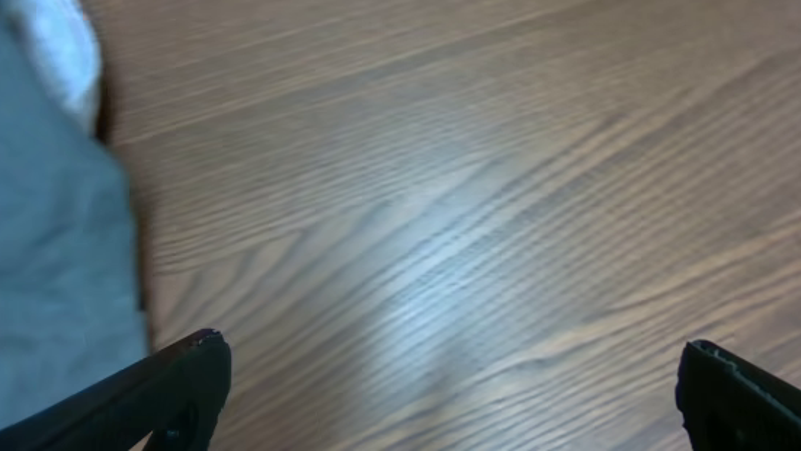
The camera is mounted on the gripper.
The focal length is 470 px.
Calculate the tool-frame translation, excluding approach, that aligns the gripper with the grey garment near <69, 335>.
left by 6.7 in; down by 3.0 in
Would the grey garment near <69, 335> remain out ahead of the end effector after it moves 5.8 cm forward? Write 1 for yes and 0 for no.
1
